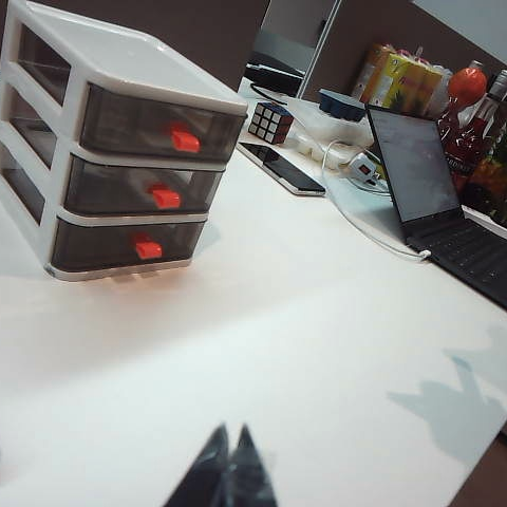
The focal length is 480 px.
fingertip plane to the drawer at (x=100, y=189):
25cm
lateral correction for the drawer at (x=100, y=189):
left
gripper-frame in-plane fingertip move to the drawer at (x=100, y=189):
left by 12cm, down by 4cm
